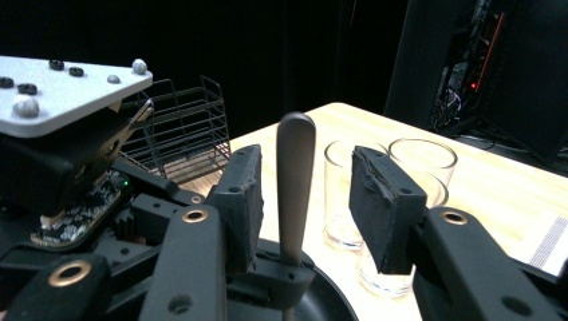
Query: Taking depth into account, what's the distance between the slim metal cutlery handle located at (x=296, y=181) and point (x=436, y=64)?
Result: Looks like 1.520 m.
Query: From the camera's point of view, is point (x=436, y=64) or the slim metal cutlery handle located at (x=296, y=181) farther away?
Result: Point (x=436, y=64), it's more distant.
Query: Which one is closer to the lens, point (x=145, y=261) or point (x=154, y=179), in this image?
Result: That would be point (x=145, y=261).
Query: From this vantage point, how far off is point (x=117, y=282)?
Result: 0.063 m, roughly.
Query: Tell me which of point (x=441, y=130) and point (x=306, y=250) is more distant from the lens.
Result: Point (x=441, y=130), it's more distant.
Query: What is the distance between the camera and point (x=68, y=216)?
Result: Roughly 0.121 m from the viewpoint.
Query: how far point (x=117, y=282) from point (x=306, y=250)
Result: 0.278 m or so.
Query: What's the 3D distance point (x=441, y=130) to point (x=154, y=179)?
Result: Approximately 1.796 m.
